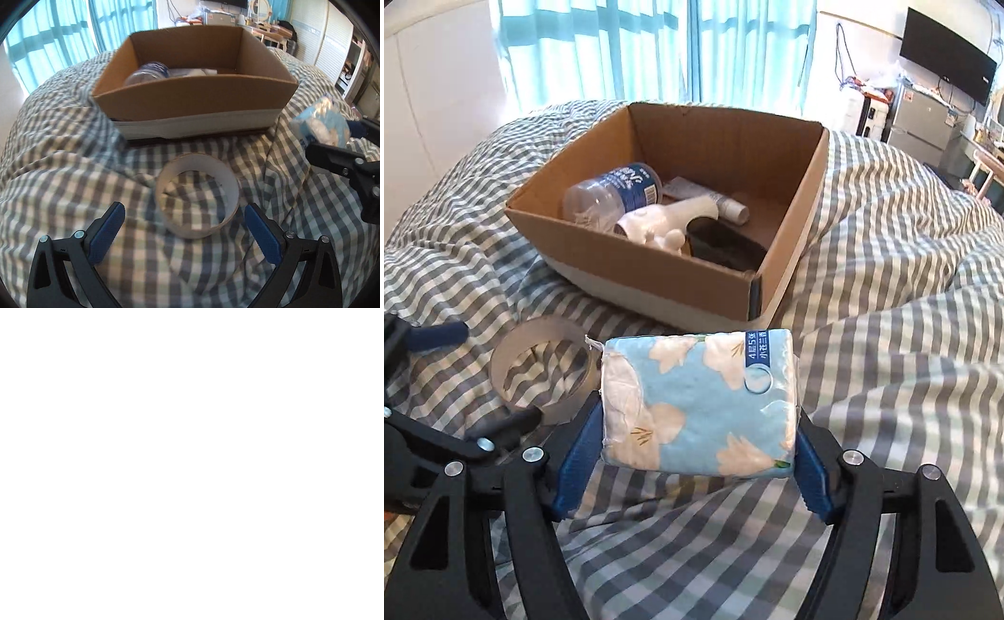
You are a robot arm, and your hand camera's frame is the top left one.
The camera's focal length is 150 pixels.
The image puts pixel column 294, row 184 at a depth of 6 in.
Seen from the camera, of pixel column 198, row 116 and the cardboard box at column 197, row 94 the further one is pixel column 198, row 116.
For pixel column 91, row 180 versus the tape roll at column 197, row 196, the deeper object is the tape roll at column 197, row 196.
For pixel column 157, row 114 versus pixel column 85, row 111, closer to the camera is pixel column 157, row 114.
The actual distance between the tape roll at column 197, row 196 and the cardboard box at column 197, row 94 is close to 4 in.
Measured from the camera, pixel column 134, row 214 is 5 in away.
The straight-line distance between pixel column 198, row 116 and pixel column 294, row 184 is 6 in.
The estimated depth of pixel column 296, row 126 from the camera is 3 in.
